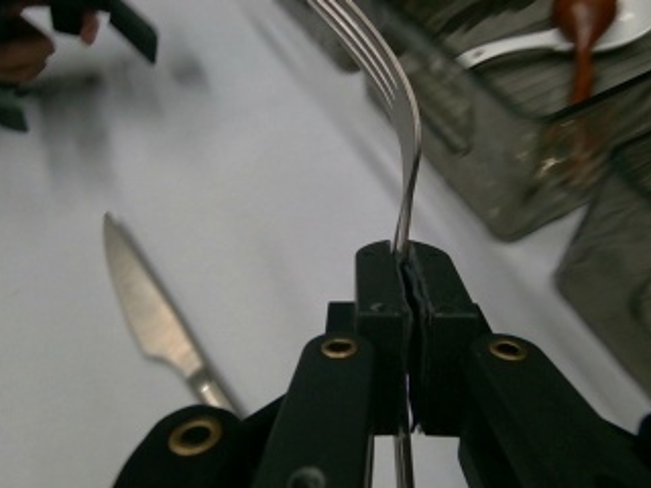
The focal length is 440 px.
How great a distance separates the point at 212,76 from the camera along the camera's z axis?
34.2 centimetres

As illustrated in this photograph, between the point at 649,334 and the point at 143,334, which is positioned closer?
the point at 649,334

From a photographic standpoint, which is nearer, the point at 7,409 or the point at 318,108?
the point at 7,409

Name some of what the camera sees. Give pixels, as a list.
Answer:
- fork (397, 112)

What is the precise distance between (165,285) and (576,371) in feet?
0.637

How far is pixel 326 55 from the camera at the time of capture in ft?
1.091

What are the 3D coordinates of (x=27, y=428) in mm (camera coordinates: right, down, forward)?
(-128, 80, 199)

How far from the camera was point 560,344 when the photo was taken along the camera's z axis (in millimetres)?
178

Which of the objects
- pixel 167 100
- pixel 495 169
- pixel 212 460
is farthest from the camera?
pixel 167 100

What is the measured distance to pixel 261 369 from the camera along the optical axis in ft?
0.642

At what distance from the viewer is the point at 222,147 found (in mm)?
290

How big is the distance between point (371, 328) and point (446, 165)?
17.2cm

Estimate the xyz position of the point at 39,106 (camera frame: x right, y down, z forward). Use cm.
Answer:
(-22.1, -10.7, 35.6)

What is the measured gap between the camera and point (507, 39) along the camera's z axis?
28.1cm

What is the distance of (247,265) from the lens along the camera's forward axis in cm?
23.0

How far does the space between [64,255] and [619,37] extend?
35.9 centimetres

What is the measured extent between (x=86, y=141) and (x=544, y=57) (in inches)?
12.56

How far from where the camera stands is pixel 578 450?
48 mm
